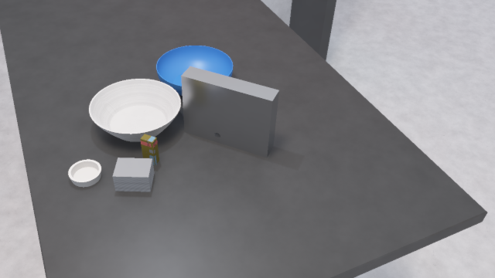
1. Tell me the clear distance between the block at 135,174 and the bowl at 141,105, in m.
0.049 metres
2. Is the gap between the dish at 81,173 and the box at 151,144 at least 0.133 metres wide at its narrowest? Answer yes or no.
no
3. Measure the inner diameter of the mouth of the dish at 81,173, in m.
0.047 metres
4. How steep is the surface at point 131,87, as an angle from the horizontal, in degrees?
58°
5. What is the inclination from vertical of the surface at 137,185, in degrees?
0°
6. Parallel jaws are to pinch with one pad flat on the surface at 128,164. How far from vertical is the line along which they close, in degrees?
0°
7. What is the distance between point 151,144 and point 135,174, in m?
0.063 metres
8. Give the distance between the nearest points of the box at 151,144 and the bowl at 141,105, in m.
0.010 metres
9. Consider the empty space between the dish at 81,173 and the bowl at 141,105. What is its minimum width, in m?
0.057 metres
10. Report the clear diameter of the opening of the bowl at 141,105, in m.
0.168 metres
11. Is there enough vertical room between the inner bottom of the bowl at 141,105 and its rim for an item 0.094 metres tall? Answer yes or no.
no
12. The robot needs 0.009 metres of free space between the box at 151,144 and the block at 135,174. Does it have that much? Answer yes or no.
yes
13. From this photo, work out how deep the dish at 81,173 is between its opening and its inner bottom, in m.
0.013 metres
